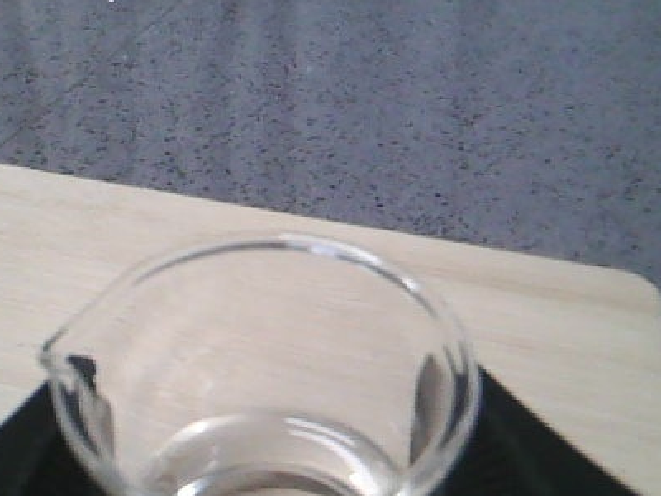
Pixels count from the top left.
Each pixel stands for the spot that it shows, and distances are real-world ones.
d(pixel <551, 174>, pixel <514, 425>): 20.8 cm
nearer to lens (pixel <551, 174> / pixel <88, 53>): pixel <551, 174>
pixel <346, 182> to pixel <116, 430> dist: 18.5 cm
